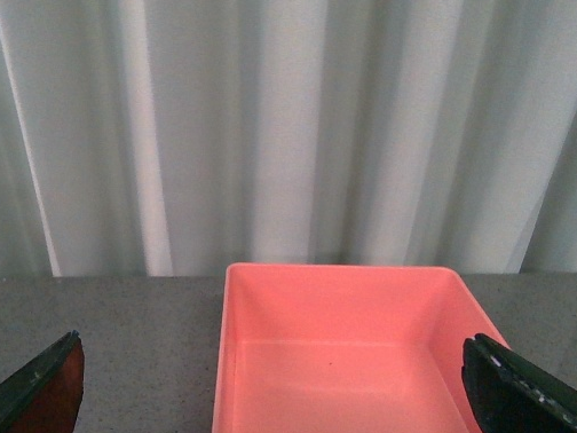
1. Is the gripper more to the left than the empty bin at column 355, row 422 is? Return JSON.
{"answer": true}
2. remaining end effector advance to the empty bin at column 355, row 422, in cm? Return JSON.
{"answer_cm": 21.8}
